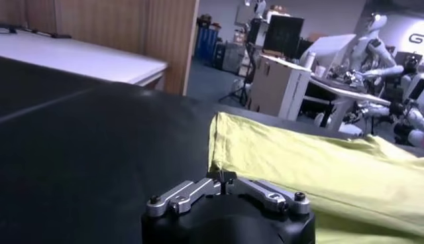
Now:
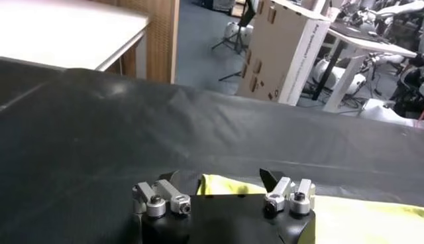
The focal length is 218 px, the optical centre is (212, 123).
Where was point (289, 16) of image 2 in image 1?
[279, 69]
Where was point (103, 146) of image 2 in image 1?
[137, 115]
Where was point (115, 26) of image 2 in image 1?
[143, 66]
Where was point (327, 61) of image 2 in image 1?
[323, 114]
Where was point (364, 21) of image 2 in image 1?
[352, 80]
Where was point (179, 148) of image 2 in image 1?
[183, 122]
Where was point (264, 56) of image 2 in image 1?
[261, 101]
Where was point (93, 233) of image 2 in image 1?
[132, 142]
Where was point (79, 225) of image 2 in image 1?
[125, 139]
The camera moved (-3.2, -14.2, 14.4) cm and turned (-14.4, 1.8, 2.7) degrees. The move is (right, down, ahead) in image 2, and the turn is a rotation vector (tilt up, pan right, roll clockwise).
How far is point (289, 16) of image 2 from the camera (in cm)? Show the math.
Match in image 1: (279, 69)
Lens distortion: small
With the camera's turn undone = (279, 69) rotated by (14.4, -1.8, -2.7) degrees = (274, 3)
Shift in x = 274 - 289 = -15 px
Pixels from centre = 274 - 212 = 62 px
Depth = (focal length * move right - pixels from centre * move ahead) / shift = (218 * (-3.2) - 62 * 14.4) / (-15) = (-697.6 - 892.8) / (-15) = -1590.4 / (-15) = 106.0 cm
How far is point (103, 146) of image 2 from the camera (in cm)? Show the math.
Match in image 1: (137, 115)
Lens distortion: small
With the camera's turn undone = (137, 115) rotated by (14.4, -1.8, -2.7) degrees = (124, 62)
Shift in y = 62 - 146 = -84 px
Pixels from centre = 62 - 123 = -61 px
Depth = (focal length * move down - pixels from centre * move ahead) / shift = (218 * (-14.2) - (-61) * 14.4) / (-84) = (-3095.6 - (-878.4)) / (-84) = -2217.2 / (-84) = 26.4 cm
